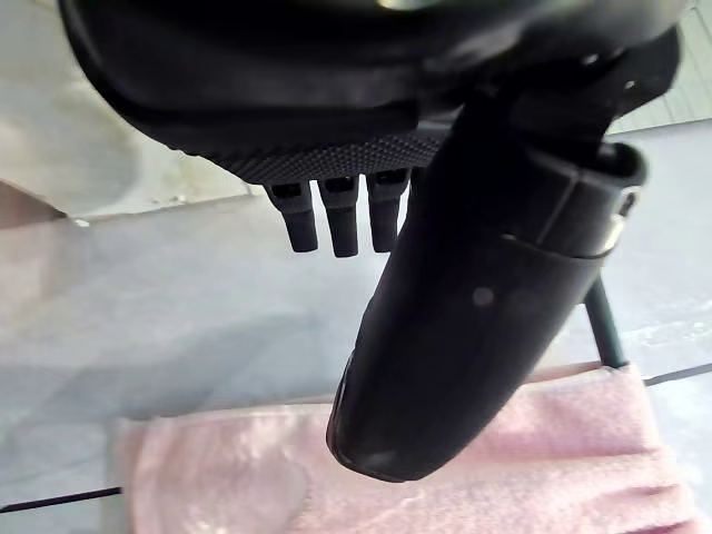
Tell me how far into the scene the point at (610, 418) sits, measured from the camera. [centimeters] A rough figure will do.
21cm or so.
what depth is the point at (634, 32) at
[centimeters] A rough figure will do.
Around 4cm.
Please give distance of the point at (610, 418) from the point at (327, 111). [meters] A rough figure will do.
approx 0.25m
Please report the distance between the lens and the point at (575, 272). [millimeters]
Its depth is about 47mm.
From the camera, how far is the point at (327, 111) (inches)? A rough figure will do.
Maybe 2in.
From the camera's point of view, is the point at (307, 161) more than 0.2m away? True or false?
false
